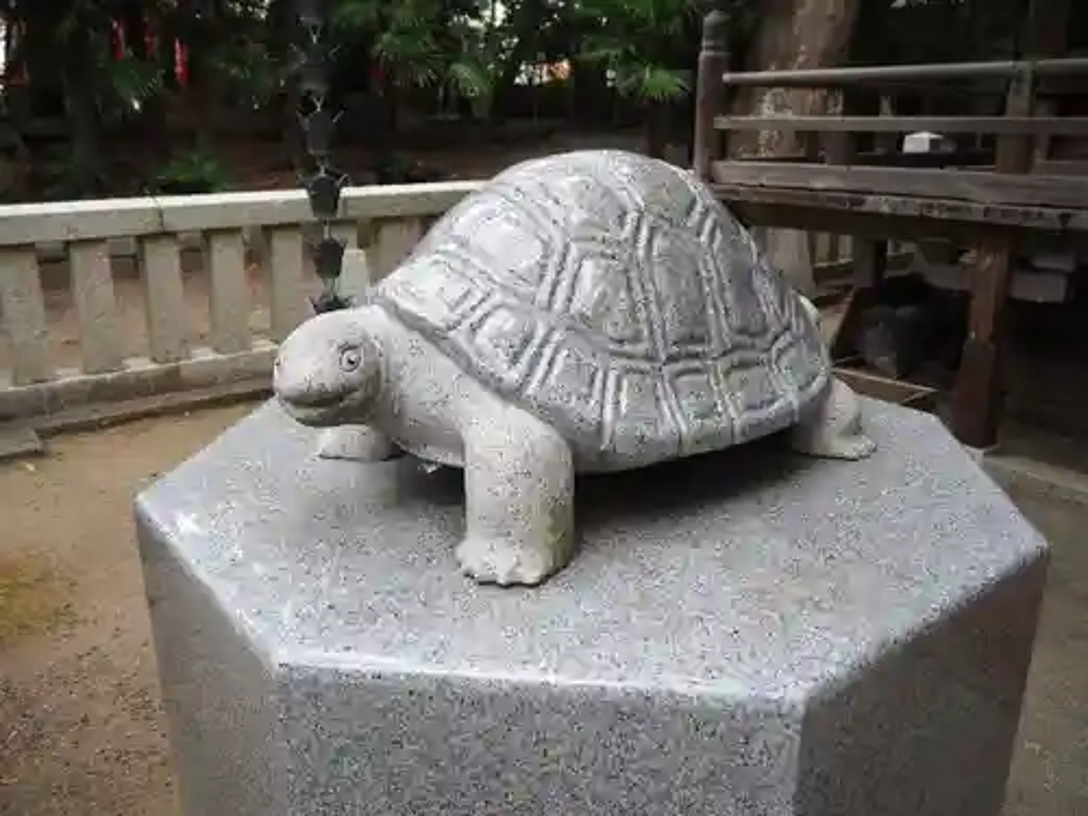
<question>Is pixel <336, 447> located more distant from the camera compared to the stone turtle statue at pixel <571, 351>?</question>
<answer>Yes</answer>
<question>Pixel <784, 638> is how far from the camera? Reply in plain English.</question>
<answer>That's 1.64 m.</answer>
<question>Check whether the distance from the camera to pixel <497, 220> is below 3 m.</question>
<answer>Yes</answer>
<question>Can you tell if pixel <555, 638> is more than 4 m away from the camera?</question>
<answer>No</answer>
